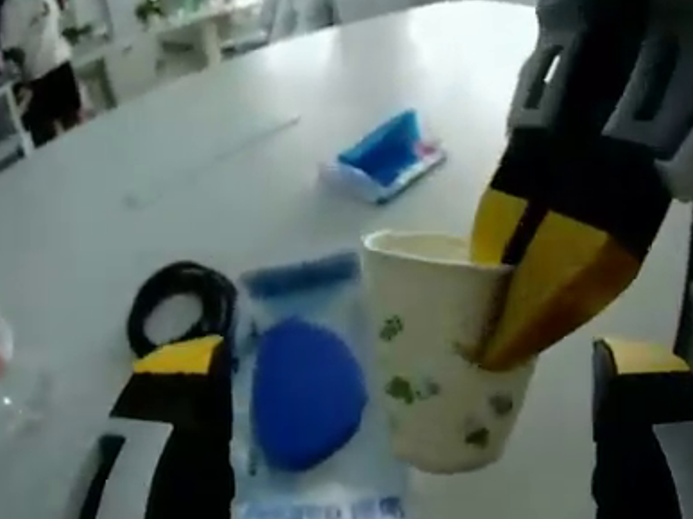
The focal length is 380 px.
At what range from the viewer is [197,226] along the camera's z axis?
40.2cm

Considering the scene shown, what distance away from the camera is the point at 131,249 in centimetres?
38.5

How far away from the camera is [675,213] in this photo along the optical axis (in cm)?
29.6

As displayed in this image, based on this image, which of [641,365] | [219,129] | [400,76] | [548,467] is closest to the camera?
[641,365]

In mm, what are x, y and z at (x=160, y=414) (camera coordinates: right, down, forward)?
(-46, 40, 80)

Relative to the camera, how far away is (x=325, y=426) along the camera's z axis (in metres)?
0.219

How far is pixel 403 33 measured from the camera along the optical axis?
1.025 metres

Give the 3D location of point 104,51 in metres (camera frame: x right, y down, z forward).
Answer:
(-1.921, -1.404, 2.133)

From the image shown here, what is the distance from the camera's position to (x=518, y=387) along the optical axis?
108 millimetres

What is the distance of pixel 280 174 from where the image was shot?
0.460 meters

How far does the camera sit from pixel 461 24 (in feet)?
3.567

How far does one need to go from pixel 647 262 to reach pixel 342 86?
1.975 ft

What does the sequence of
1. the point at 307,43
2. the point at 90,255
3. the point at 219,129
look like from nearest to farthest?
the point at 90,255, the point at 219,129, the point at 307,43

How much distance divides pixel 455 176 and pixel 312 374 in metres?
0.275

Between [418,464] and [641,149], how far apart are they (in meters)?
0.121

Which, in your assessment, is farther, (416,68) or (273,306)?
(416,68)

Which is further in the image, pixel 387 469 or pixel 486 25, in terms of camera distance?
pixel 486 25

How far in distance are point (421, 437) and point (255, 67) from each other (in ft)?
3.228

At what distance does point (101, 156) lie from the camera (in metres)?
0.601

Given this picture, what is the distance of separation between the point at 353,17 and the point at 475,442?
60.89 inches

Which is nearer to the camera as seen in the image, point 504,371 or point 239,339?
point 504,371

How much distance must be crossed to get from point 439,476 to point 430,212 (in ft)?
0.823

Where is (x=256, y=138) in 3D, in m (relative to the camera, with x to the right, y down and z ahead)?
(-0.140, -0.177, 0.546)
